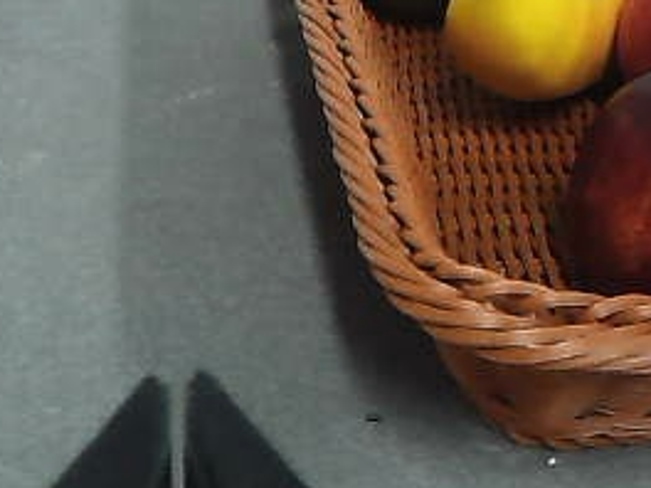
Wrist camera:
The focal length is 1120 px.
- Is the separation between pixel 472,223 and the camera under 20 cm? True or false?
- False
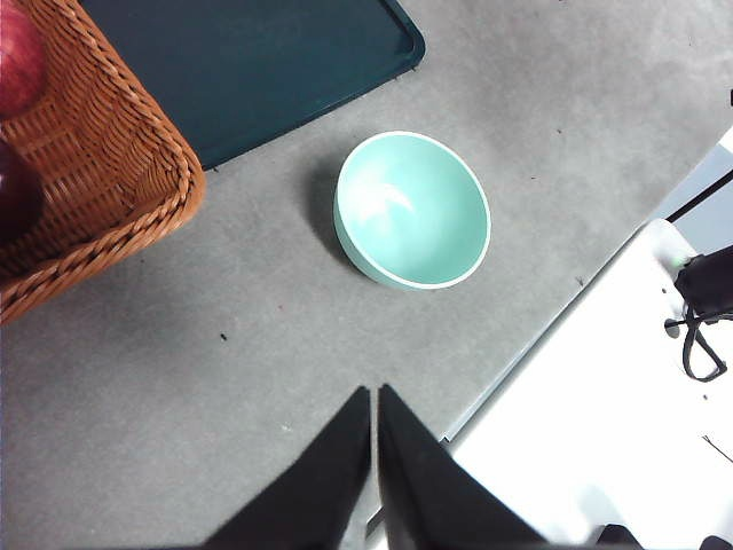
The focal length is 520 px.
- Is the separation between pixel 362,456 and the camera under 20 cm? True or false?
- True
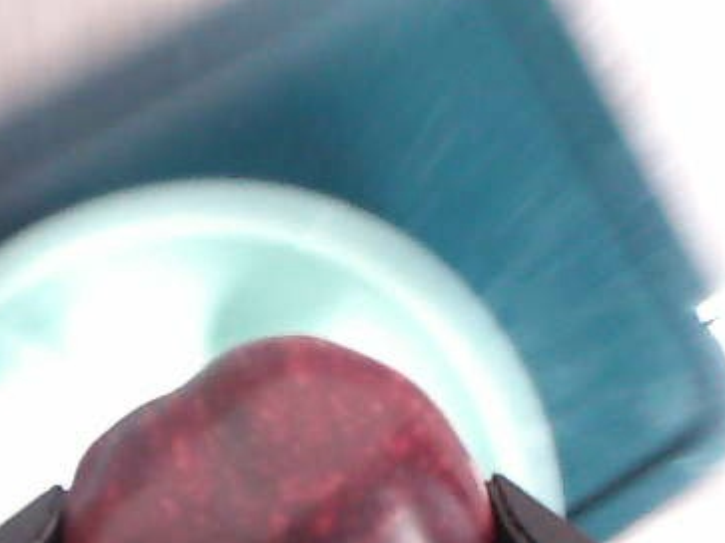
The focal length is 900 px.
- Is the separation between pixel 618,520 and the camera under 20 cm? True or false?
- False
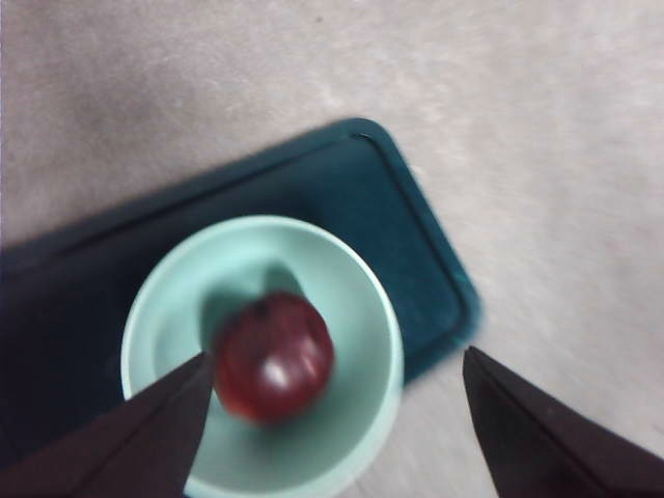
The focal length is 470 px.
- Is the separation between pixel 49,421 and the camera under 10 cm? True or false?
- False
